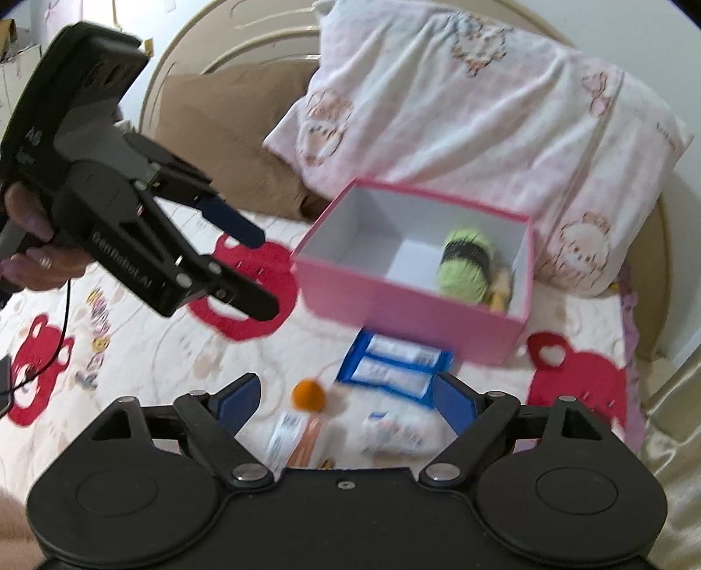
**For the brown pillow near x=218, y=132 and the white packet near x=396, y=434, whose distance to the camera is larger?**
It's the brown pillow.

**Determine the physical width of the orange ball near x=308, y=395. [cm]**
roughly 3.9 centimeters

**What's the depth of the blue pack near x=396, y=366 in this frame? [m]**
The camera is 0.387 meters from the blue pack near x=396, y=366.

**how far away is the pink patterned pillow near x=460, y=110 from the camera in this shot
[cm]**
About 40.0 centimeters.

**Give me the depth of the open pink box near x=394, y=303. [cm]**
About 36.8 centimeters.

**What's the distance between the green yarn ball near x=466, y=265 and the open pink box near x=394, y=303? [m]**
I'd say 0.125 meters.

